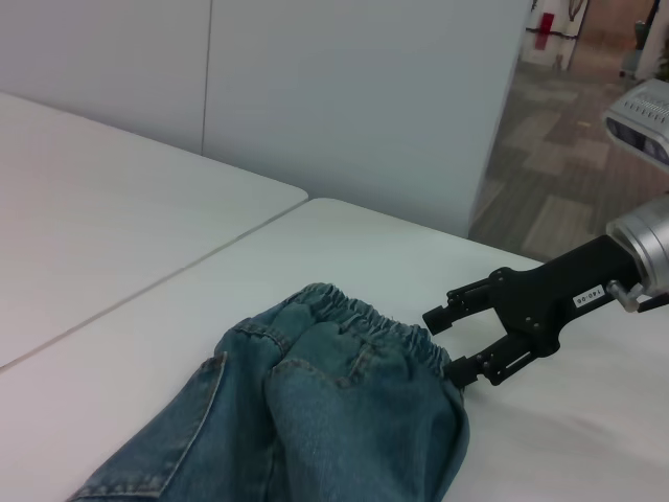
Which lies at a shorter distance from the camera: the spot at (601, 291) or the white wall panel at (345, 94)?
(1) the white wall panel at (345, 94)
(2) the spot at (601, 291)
2
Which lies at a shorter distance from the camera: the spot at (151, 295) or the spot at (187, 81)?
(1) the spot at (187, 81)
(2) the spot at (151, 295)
2
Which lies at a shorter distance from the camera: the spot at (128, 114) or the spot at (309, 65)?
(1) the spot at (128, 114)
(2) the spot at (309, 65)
2
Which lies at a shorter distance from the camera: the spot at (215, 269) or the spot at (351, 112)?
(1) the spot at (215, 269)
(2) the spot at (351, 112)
1
